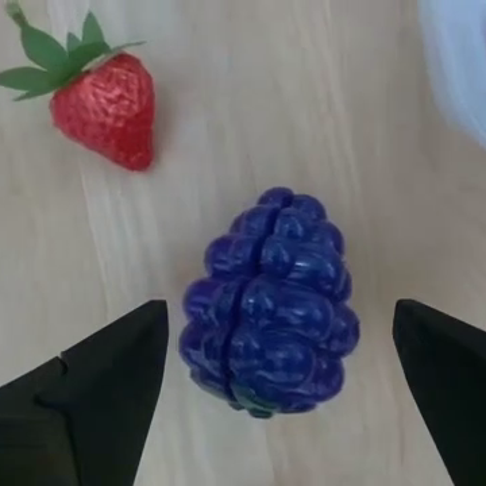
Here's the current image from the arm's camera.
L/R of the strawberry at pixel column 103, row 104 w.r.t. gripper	left
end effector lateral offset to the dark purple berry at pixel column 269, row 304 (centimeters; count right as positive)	-0.4
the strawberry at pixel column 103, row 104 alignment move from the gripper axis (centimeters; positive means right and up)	(-4.9, 5.1)
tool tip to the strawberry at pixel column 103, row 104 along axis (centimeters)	3.0
